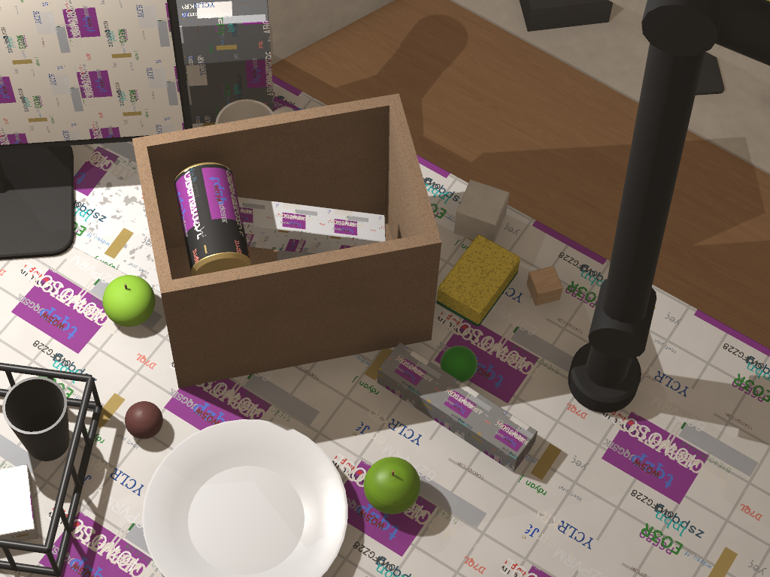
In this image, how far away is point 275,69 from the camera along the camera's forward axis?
3.260 metres

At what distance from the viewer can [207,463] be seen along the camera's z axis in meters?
1.842

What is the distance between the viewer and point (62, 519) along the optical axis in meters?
1.771

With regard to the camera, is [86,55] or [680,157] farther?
[86,55]

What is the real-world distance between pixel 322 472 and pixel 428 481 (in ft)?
0.395

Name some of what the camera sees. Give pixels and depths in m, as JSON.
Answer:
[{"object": "cup", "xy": [37, 414], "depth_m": 1.849}, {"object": "ball", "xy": [459, 363], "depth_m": 1.878}]

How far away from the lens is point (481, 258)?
1954mm

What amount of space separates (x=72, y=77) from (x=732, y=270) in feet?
5.243

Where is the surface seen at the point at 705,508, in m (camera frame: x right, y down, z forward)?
(0.358, 0.246, 1.840)

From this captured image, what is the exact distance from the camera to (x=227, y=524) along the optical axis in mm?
1812

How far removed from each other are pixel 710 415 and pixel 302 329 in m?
0.482

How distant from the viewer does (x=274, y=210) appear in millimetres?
1876

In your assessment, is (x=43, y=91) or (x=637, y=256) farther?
(x=43, y=91)

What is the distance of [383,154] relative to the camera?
1.916 metres

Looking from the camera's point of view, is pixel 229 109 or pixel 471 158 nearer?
pixel 229 109

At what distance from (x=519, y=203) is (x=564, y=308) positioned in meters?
1.167

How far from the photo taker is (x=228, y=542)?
5.911 ft

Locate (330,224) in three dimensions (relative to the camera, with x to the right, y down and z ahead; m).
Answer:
(-0.062, -0.074, 1.887)
